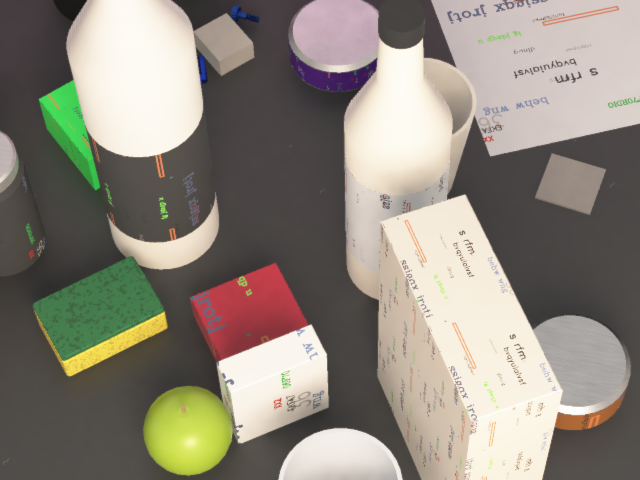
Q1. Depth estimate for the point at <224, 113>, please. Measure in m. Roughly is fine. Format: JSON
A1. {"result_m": 1.4}

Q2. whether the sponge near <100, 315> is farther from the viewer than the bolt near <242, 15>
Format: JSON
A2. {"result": false}

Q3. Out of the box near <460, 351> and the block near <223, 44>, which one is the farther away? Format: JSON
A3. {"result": "block"}

